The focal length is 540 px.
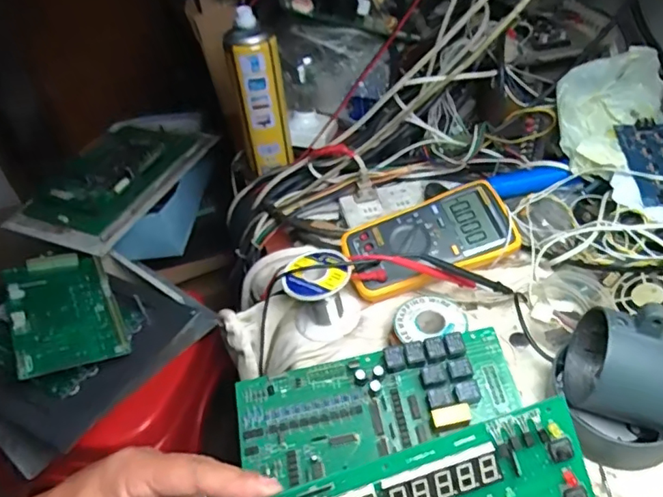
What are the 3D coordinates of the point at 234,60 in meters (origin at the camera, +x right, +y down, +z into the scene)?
(-0.114, -0.223, 0.646)

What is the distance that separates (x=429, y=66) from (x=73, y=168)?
2.028ft

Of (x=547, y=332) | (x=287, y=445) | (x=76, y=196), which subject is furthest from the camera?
(x=76, y=196)

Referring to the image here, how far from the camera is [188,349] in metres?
0.788

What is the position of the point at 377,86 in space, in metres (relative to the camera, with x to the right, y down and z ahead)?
(0.069, -0.240, 0.792)

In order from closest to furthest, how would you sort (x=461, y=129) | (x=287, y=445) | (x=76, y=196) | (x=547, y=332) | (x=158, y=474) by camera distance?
(x=158, y=474) → (x=287, y=445) → (x=547, y=332) → (x=461, y=129) → (x=76, y=196)

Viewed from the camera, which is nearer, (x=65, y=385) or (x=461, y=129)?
(x=65, y=385)

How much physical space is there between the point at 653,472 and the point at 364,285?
0.955ft

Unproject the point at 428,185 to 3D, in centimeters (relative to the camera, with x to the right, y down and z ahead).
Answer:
(12.4, -8.1, 67.7)

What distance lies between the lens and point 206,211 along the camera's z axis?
1.022 meters

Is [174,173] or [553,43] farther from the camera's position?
[174,173]

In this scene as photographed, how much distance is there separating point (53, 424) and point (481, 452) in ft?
1.896

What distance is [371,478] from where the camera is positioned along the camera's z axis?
11.62 inches

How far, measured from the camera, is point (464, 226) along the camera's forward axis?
0.557m

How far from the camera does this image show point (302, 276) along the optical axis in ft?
1.672

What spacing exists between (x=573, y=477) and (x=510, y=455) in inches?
1.53

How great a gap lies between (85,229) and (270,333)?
1.460ft

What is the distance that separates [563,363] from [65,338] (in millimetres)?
568

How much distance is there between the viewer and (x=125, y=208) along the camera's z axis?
2.798ft

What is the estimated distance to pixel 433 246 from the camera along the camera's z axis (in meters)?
0.543

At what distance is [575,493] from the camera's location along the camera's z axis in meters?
0.289

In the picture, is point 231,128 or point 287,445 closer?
point 287,445

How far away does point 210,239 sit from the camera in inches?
40.96
